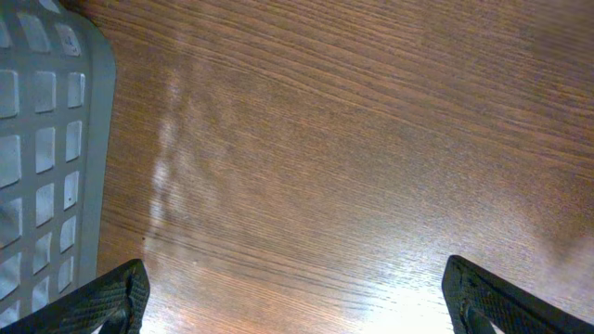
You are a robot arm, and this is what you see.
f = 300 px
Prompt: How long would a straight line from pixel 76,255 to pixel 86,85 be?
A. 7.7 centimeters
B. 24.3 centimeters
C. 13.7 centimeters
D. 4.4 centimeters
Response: C.

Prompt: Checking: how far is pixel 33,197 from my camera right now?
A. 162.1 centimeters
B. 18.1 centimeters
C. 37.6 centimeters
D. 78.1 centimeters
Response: B.

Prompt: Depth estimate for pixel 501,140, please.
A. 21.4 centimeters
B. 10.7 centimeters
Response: A.

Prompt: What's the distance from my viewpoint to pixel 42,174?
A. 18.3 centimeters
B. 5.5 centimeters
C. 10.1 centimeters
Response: A.

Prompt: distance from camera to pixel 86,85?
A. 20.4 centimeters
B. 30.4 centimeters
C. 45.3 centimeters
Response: A.

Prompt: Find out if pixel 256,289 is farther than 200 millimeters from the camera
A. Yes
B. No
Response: A.

